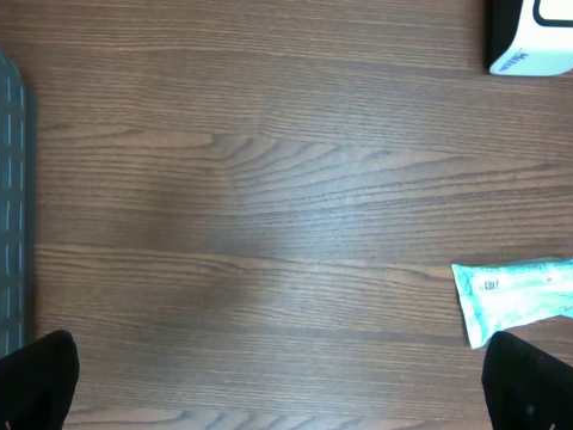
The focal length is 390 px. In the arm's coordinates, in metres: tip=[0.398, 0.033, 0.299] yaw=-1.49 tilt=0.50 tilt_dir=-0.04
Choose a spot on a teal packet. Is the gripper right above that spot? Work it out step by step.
Teal packet: at (517, 293)
Going straight down, the gripper lands at: (253, 259)
Gap right in the image ≈ 0.274 m
Gap up in the image ≈ -0.032 m
Image right, in the arm's axes = (cos(yaw), sin(yaw)) = (cos(-1.49), sin(-1.49)) = (0.081, -0.997)
Image up, in the arm's axes = (-sin(yaw), cos(yaw)) = (0.997, 0.081)
Move = gap right × image right + gap up × image up = 0.274 × (0.081, -0.997) + (-0.032) × (0.997, 0.081) = (-0.010, -0.276) m
Goal = tip + move = (0.398, 0.033) + (-0.010, -0.276) = (0.388, -0.243) m
Distance to move = √((-0.010)² + (-0.276)²) = 0.276 m
Lined up (within 0.02 m)? 0.276 ≥ 0.02, so no
